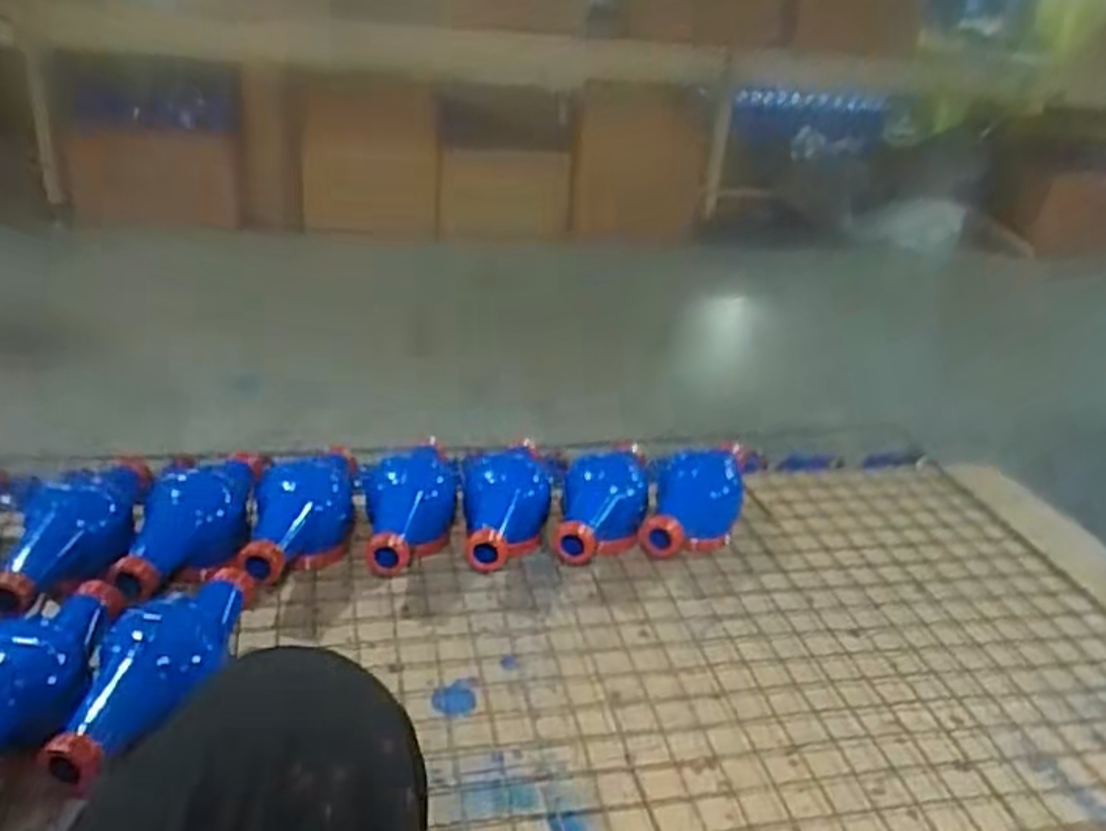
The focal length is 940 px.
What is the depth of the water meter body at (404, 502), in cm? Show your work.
Edges: (403, 450), (403, 571)
Physical size ≈ 12.8 cm
Apparent size = 571 − 450 = 121 px
Depth = focal length × physical size ÷ apparent size = 940 × 12.8 ÷ 121 = 99.4 cm
